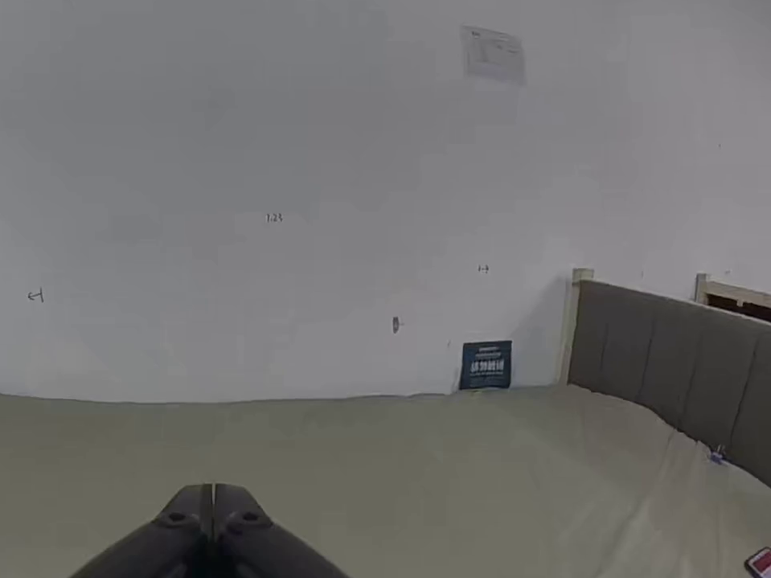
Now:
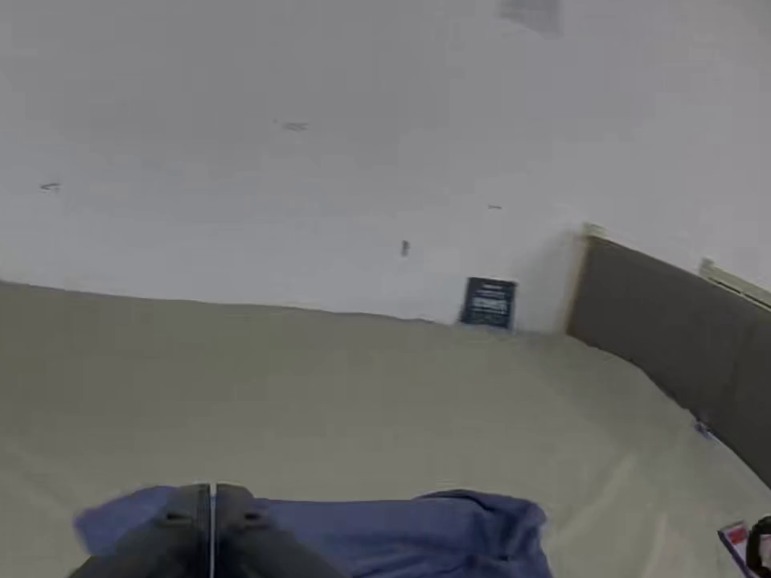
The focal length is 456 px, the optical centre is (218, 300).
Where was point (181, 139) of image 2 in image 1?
[160, 240]
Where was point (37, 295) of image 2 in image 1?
[30, 406]
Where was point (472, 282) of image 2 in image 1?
[467, 348]
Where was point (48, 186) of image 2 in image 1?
[33, 295]
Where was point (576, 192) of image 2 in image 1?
[560, 238]
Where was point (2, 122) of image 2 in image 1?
out of view
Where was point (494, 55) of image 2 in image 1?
[461, 116]
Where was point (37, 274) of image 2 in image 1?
[29, 383]
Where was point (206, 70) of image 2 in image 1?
[178, 168]
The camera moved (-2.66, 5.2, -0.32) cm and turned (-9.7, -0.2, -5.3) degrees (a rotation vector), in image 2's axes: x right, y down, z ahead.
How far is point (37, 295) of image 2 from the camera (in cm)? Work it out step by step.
In image 1: (30, 406)
Lens distortion: too large to triangulate
Estimated depth ≈ 109.9 cm
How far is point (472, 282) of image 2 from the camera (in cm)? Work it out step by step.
In image 1: (467, 348)
Lens distortion: too large to triangulate
Estimated depth ≈ 120.0 cm
